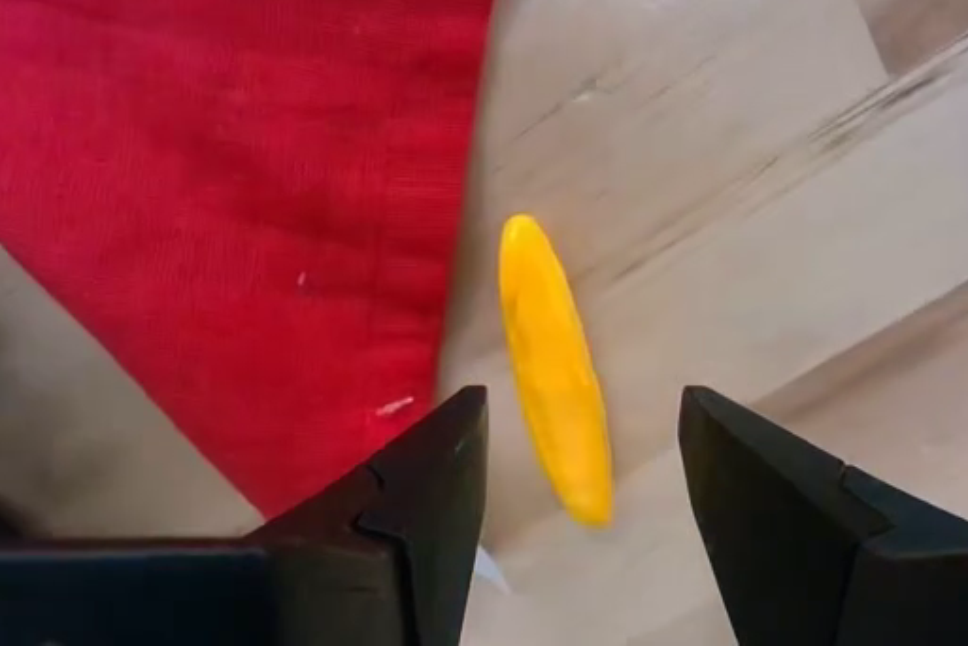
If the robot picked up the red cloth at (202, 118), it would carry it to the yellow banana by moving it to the right in the frame.
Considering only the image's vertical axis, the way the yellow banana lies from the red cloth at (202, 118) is down.
